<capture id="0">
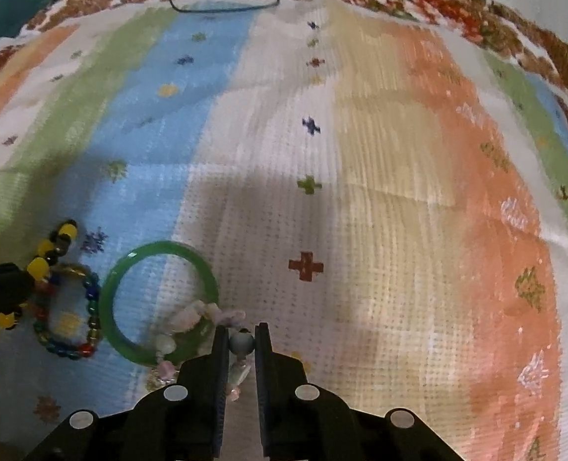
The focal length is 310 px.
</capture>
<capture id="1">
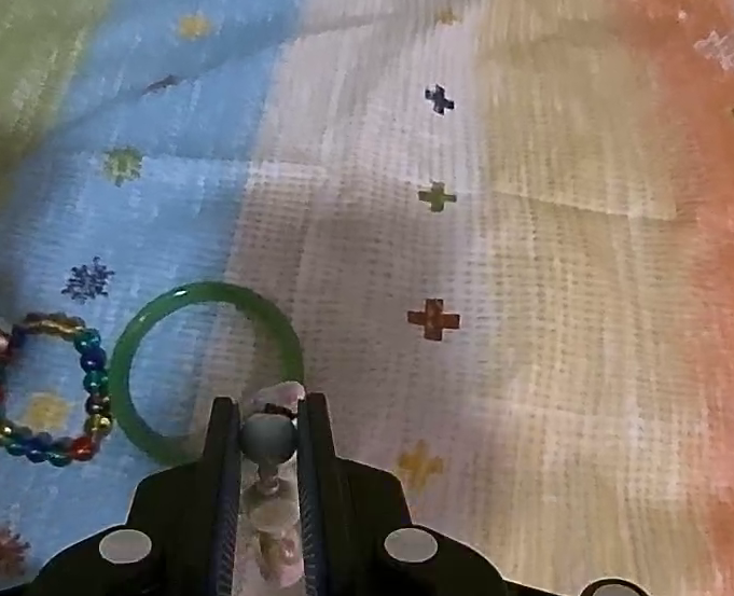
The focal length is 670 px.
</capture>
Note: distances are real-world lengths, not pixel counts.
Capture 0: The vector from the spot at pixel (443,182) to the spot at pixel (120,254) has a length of 24.0 cm.
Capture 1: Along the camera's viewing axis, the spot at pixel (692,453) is 23.1 cm out.
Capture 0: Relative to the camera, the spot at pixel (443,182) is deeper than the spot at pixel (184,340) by 6.9 cm.
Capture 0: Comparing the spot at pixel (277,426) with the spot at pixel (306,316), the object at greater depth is the spot at pixel (306,316).
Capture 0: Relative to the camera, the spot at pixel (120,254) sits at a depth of 17.2 cm.
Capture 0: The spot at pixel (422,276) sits 17.7 cm from the camera.
